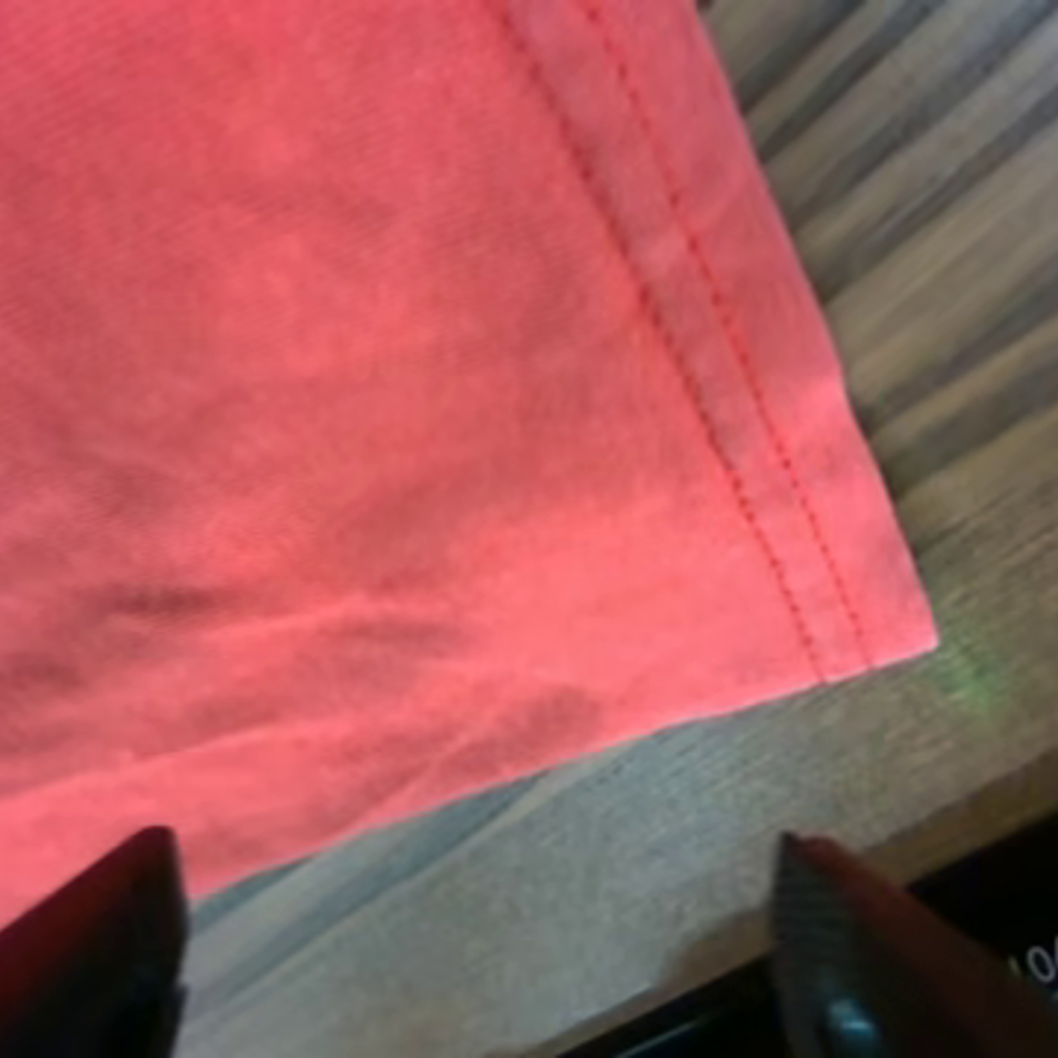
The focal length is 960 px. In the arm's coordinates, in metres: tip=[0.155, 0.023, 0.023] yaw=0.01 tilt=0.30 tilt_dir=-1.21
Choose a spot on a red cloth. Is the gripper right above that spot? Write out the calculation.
Red cloth: at (218, 456)
Where the gripper would land: (473, 642)
Gap right in the image ≈ -0.026 m
Gap up in the image ≈ 0.029 m
Image right, in the arm's axes = (cos(yaw), sin(yaw)) = (cos(0.01), sin(0.01)) = (1.000, 0.010)
Image up, in the arm's axes = (-sin(yaw), cos(yaw)) = (-0.010, 1.000)
Move = gap right × image right + gap up × image up = -0.026 × (1.000, 0.010) + 0.029 × (-0.010, 1.000) = (-0.026, 0.029) m
Goal = tip + move = (0.155, 0.023) + (-0.026, 0.029) = (0.129, 0.052) m
Length of the move = √((-0.026)² + 0.029²) = 0.039 m
Lined up (within 0.02 m)? 0.039 ≥ 0.02, so no
